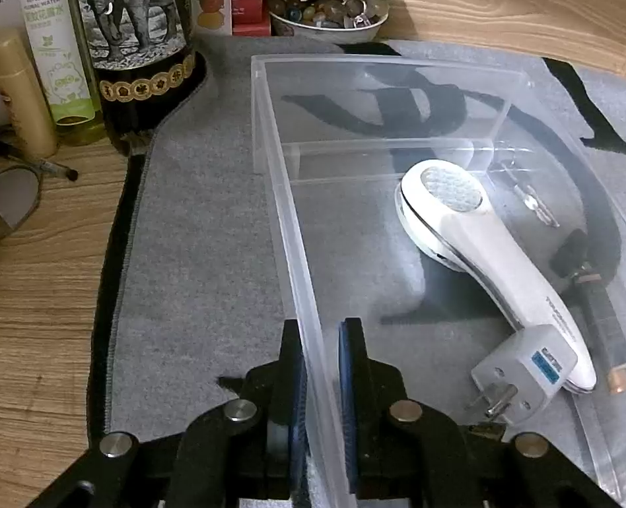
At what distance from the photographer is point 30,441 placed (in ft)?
0.49

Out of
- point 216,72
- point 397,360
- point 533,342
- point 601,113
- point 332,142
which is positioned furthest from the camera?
point 601,113

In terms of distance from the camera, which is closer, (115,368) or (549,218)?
(115,368)

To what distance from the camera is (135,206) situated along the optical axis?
8.49 inches

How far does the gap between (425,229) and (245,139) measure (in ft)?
0.41

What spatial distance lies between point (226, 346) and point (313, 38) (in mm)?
237

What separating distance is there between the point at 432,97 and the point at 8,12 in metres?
0.27

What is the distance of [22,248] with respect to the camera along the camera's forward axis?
207 millimetres

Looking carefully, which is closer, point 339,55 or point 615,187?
point 339,55

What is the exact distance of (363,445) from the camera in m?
0.07

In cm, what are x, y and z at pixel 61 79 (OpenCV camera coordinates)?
(-16.7, -11.2, 21.2)

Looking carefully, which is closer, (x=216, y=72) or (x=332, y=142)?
(x=332, y=142)

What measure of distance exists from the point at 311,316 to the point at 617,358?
189mm

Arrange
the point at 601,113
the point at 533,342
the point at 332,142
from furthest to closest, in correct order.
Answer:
1. the point at 601,113
2. the point at 332,142
3. the point at 533,342

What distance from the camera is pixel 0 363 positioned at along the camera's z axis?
0.17 metres

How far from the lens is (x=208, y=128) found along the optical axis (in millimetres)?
242

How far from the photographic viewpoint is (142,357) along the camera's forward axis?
0.563 ft

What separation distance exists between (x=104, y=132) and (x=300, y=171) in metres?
0.15

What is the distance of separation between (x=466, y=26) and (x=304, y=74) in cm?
31.6

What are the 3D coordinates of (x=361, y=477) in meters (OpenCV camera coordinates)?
(0.009, 0.042, 0.068)

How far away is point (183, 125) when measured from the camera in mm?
234

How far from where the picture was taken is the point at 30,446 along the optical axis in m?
0.15

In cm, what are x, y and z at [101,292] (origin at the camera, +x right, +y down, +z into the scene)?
(-11.3, 2.2, 19.6)
